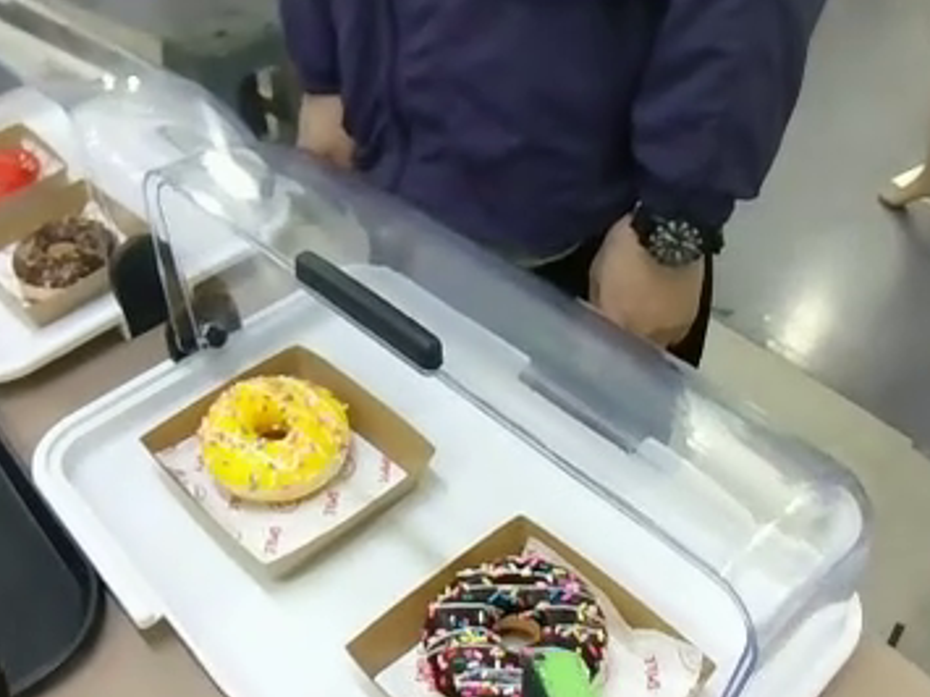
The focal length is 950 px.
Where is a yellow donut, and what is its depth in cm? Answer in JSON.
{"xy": [276, 436], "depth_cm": 60.1}
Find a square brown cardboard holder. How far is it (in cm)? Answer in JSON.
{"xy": [373, 423], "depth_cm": 59.8}
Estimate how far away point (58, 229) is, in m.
0.80
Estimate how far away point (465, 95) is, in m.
0.65
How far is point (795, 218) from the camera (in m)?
1.96
